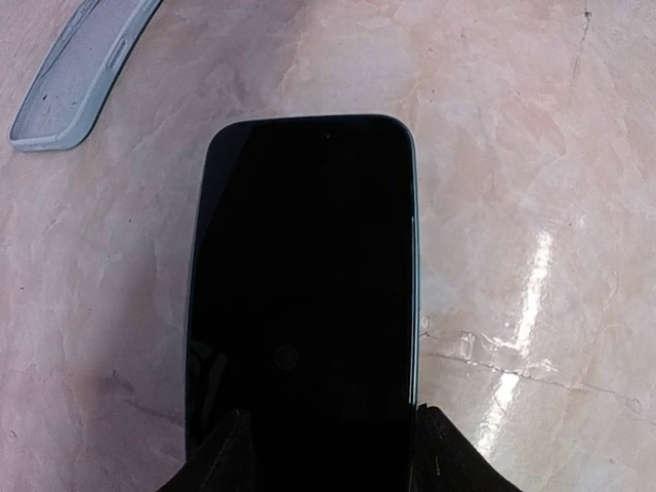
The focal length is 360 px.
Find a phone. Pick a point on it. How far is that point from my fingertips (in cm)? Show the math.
Where the fingertips would meet: at (333, 425), depth ≈ 9.4 cm
Phone: at (303, 299), depth ≈ 10.5 cm
Forward = object depth - fingertip depth = 10.5 - 9.4 = 1.1 cm
Right of the fingertips ≈ -0.9 cm
Down from the fingertips ≈ -3.5 cm
Straight-line distance = sqrt(forward^2 + right^2 + down^2) = sqrt(1.1^2 + (-0.9)^2 + (-3.5)^2) = 3.8 cm
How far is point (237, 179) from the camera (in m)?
0.115
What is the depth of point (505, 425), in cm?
9.5
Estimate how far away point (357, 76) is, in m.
0.132
